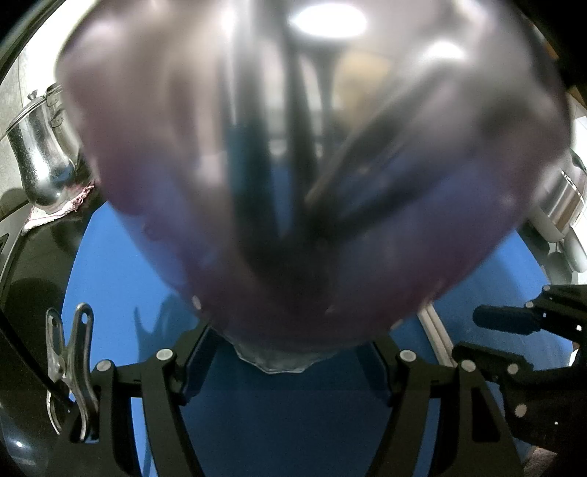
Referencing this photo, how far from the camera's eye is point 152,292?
13.0 cm

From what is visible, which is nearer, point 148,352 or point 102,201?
point 148,352

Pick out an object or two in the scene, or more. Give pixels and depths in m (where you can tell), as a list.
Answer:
- steel pot (40, 154)
- purple-tinted glass (312, 165)
- blue mat (110, 275): 0.132 m

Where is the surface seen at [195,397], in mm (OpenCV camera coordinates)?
(-47, 78, 93)

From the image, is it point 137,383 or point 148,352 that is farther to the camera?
point 148,352

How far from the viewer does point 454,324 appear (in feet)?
0.42

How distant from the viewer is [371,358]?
0.08 metres

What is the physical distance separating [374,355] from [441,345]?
80 millimetres

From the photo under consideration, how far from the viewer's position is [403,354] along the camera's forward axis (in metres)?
0.07

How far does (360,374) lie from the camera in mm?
109

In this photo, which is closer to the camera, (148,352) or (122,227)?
(148,352)

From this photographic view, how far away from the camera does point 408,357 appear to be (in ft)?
0.22

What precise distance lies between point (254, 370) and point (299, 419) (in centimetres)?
3.7

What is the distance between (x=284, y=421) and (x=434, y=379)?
75 mm

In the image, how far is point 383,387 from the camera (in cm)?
6.4

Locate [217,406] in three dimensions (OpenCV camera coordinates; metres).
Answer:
(-0.035, 0.081, 0.092)

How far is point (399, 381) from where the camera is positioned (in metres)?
0.06
